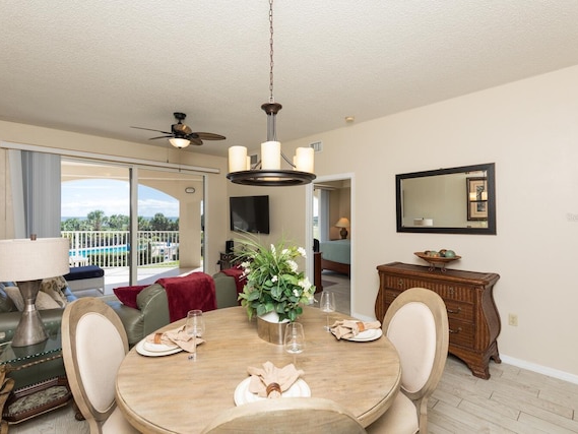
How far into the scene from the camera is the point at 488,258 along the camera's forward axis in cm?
300

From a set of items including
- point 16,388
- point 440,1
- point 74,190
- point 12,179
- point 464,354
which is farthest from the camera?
point 74,190

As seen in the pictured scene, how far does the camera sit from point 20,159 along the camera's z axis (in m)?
3.87

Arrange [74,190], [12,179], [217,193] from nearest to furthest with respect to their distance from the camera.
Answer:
[12,179]
[74,190]
[217,193]

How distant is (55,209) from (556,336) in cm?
590

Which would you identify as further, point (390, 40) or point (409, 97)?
point (409, 97)

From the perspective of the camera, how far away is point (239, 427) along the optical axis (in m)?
0.65

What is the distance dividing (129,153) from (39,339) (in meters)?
3.66

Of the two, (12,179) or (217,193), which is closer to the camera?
(12,179)

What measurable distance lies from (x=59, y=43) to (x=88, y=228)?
4176 millimetres

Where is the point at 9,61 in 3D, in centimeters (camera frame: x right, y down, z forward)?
(-222, -123, 234)

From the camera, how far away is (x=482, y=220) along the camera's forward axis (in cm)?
303

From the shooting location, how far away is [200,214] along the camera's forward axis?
5922mm

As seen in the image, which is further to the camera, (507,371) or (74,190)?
(74,190)

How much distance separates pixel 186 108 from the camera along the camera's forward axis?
3.40 m

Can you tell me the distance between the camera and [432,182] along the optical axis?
11.0ft

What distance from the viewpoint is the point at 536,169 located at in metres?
2.74

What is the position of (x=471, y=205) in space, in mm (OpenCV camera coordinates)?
(1842, -112, 3087)

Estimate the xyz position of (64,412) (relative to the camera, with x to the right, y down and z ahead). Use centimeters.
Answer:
(-161, 140, 212)

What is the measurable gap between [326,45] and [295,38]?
25cm

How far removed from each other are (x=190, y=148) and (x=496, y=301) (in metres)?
4.96

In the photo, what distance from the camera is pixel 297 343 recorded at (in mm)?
1319

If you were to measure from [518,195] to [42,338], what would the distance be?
395cm
